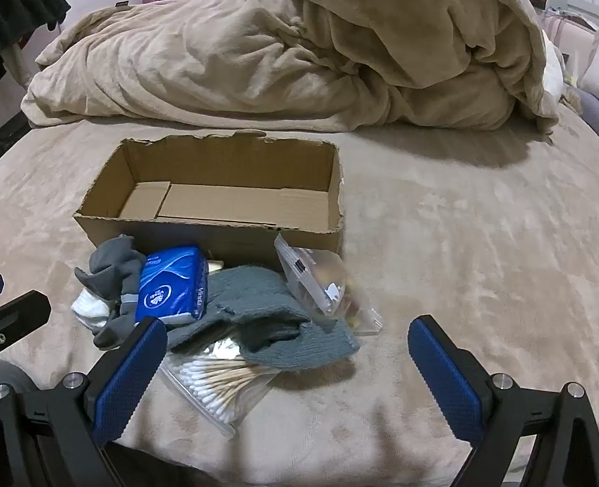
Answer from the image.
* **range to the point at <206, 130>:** 45 cm
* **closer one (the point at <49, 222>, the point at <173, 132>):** the point at <49, 222>
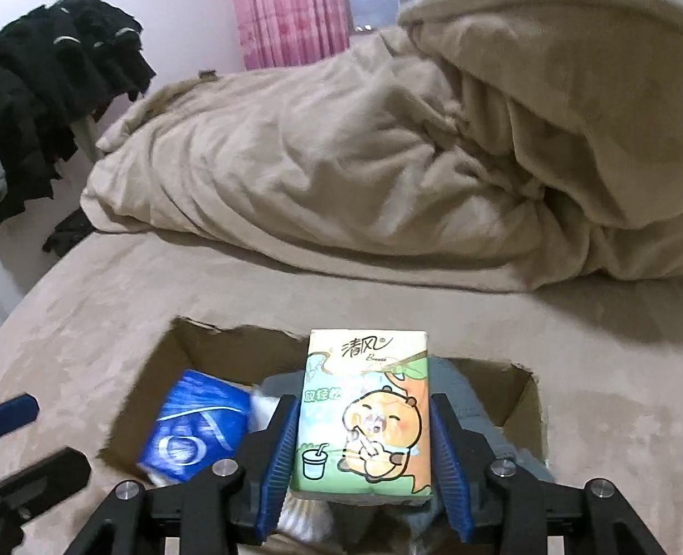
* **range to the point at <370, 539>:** 16 cm
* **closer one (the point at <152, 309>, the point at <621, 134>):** the point at <621, 134>
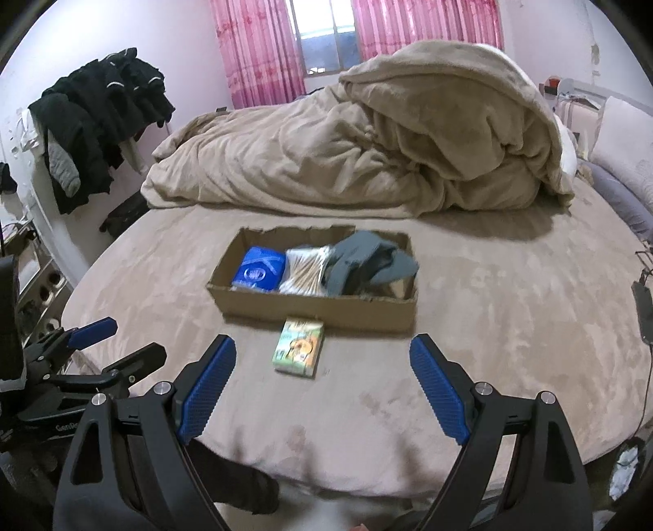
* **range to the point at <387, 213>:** 48 cm
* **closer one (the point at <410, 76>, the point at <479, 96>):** the point at <479, 96>
